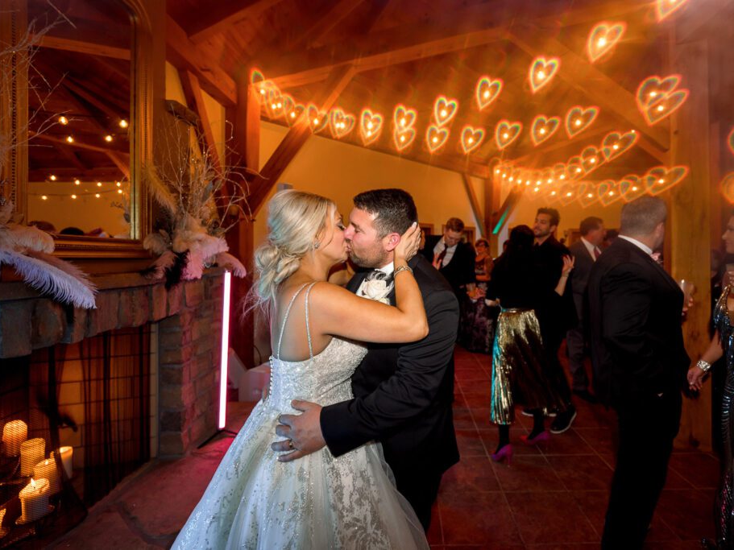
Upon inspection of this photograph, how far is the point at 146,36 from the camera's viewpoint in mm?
2775

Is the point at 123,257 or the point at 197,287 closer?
the point at 123,257

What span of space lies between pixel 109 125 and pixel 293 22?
329cm

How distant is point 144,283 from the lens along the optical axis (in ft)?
8.38

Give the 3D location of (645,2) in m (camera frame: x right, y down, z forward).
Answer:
(2.74, -2.68, 3.97)

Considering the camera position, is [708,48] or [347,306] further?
[708,48]

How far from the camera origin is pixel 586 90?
15.9ft

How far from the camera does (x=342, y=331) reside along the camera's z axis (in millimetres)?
1303

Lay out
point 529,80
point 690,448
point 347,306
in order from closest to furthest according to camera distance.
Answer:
point 347,306 < point 690,448 < point 529,80

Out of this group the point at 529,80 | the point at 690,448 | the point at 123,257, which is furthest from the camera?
the point at 529,80

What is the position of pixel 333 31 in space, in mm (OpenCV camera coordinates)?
(-421, -3145, 5324)

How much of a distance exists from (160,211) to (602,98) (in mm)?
5000

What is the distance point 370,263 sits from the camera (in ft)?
5.01

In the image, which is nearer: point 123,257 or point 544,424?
point 123,257

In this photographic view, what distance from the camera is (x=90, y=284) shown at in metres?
1.94

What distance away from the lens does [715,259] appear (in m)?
4.06

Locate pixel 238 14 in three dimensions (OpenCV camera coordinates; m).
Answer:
(-1.17, -2.39, 3.83)

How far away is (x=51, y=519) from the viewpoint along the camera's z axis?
2.27 m

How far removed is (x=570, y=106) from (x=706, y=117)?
244 inches

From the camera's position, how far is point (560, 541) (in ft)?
7.24

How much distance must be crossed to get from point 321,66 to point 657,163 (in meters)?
9.20

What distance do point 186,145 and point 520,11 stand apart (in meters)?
3.80

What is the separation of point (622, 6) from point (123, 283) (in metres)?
5.35
